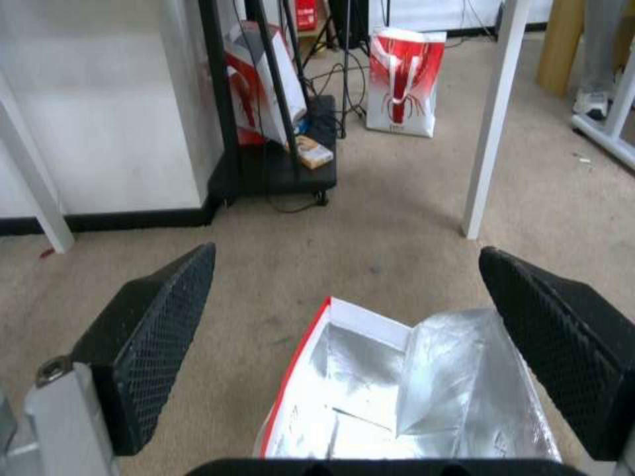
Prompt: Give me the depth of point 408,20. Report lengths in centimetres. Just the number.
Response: 262.1

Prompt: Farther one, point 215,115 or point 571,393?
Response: point 215,115

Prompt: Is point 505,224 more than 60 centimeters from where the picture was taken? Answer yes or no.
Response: yes

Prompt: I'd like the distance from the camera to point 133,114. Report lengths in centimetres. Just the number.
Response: 86.7

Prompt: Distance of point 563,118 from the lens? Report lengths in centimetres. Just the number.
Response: 143.7

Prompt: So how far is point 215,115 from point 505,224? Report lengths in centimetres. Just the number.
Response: 97.7

